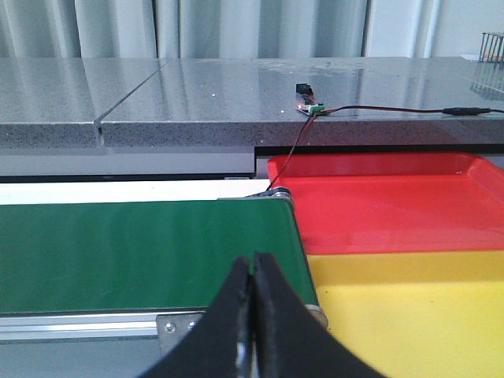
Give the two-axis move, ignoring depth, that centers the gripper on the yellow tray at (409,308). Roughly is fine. Right 139 millimetres and down 155 millimetres
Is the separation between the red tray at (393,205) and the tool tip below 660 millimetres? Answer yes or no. Yes
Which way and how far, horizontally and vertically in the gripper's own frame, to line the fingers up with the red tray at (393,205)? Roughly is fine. Right 188 millimetres and down 139 millimetres
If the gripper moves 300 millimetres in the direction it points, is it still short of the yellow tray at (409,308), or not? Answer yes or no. No
